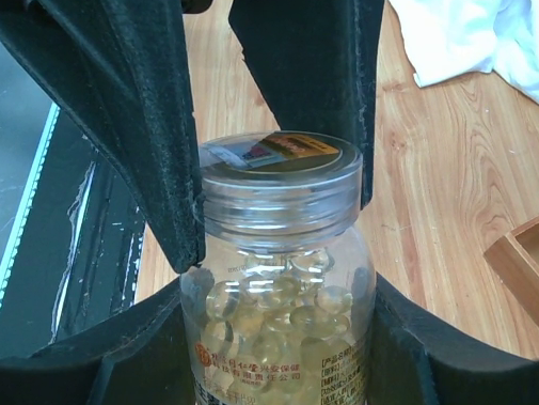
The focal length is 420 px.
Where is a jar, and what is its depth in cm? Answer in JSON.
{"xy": [278, 304], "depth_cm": 9.0}
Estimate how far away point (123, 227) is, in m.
0.414
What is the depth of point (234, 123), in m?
0.484
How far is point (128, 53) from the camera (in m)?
0.068
